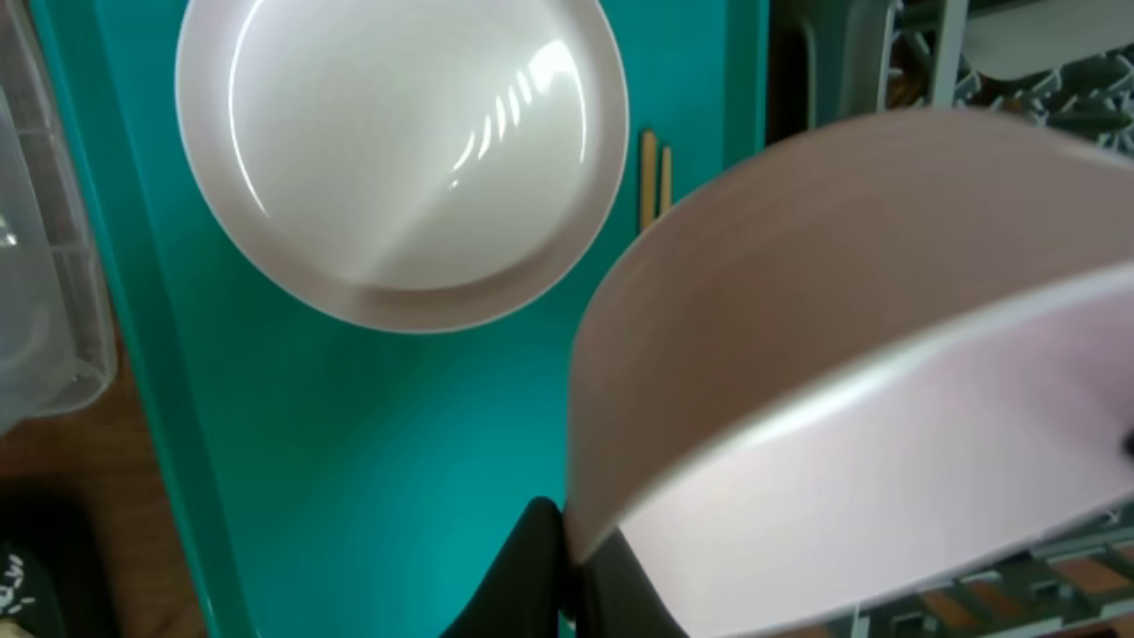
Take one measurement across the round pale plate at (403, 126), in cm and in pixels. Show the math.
Physical size ≈ 18.2 cm
Opposite edges: (190, 165), (622, 165)
Apparent size = 622 - 190 = 432 px
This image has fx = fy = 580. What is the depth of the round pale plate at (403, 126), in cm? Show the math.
Distance = focal length · physical size / apparent size = 580 · 18.2 / 432 = 24.4 cm
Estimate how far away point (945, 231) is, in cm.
6.5
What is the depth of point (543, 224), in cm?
28.1
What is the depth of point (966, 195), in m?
0.068
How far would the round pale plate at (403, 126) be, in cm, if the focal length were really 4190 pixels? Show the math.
Distance = focal length · physical size / apparent size = 4190 · 18.2 / 432 = 176.5 cm
